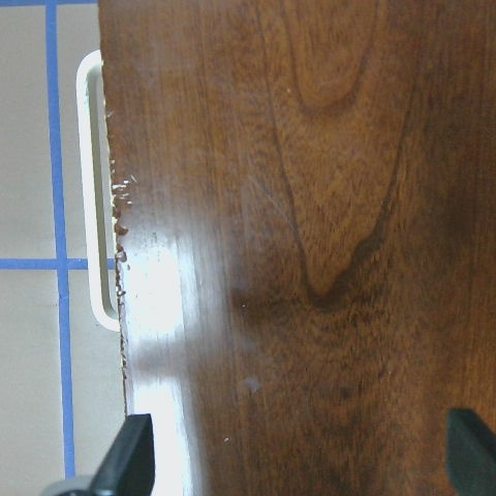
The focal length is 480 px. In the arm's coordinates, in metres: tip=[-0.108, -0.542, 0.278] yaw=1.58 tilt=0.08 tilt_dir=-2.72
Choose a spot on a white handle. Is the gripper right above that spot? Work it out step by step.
White handle: at (91, 187)
Going straight down, the gripper lands at: (290, 361)
Error right in the picture: about -0.116 m
Error up in the picture: about 0.093 m
Picture right, in the arm's axes = (cos(yaw), sin(yaw)) = (cos(1.58), sin(1.58)) = (-0.009, 1.000)
Picture up, in the arm's axes = (-sin(yaw), cos(yaw)) = (-1.000, -0.009)
Move = error right * picture right + error up * picture up = -0.116 * (-0.009, 1.000) + 0.093 * (-1.000, -0.009) = (-0.092, -0.117) m
Target = tip + move = (-0.108, -0.542) + (-0.092, -0.117) = (-0.200, -0.659) m
Length of the move = sqrt((-0.092)^2 + (-0.117)^2) = 0.149 m
Lined up (within 0.02 m)? 0.149 >= 0.02, so no
